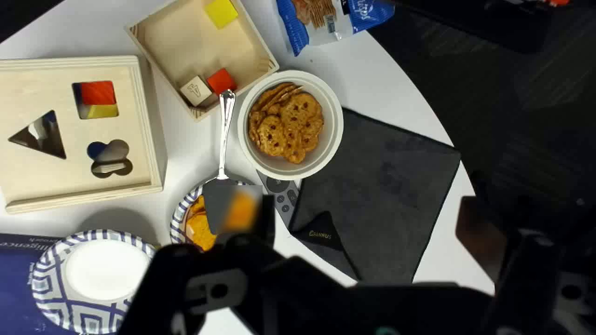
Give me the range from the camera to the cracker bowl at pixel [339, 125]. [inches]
19.9in

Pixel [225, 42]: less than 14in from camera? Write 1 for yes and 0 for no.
0

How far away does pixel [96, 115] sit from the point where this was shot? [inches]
14.2in

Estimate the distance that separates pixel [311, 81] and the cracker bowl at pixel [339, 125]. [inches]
3.1in

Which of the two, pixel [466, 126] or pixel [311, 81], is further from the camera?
Pixel [466, 126]

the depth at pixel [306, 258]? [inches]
24.0in

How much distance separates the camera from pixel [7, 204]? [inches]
14.1in

